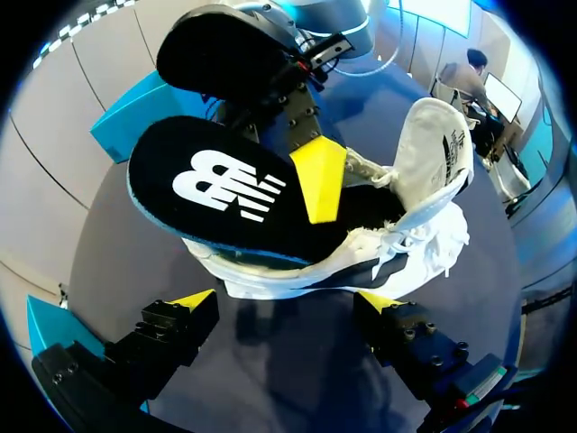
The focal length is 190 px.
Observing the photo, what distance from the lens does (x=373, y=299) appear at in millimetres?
98

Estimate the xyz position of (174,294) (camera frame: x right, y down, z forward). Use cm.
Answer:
(-13.7, 9.0, 19.2)

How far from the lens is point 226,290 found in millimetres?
193

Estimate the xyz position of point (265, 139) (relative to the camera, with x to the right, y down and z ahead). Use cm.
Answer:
(-1.4, -5.2, 11.4)

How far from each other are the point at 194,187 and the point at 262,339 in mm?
169

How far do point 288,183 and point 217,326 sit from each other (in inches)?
6.77

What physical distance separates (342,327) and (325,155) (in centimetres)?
16.4

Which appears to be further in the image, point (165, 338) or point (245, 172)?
point (245, 172)

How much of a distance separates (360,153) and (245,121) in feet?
0.687

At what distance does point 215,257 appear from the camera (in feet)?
0.381

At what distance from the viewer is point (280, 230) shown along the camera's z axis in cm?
8.6

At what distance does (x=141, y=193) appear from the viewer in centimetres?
4.7

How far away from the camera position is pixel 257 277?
0.117 meters

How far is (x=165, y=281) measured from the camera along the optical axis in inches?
7.89

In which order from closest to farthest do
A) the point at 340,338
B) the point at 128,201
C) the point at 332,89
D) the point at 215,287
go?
1. the point at 340,338
2. the point at 215,287
3. the point at 128,201
4. the point at 332,89

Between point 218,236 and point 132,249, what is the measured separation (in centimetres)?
27.3

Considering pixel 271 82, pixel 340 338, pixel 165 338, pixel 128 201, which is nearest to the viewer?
pixel 165 338

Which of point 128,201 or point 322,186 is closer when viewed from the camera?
point 322,186

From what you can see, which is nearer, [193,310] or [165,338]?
[165,338]

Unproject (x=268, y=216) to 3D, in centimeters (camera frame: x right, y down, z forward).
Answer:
(-0.8, -0.2, 8.2)

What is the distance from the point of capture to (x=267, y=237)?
0.080 meters

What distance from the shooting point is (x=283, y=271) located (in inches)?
4.46

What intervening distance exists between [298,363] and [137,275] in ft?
0.796
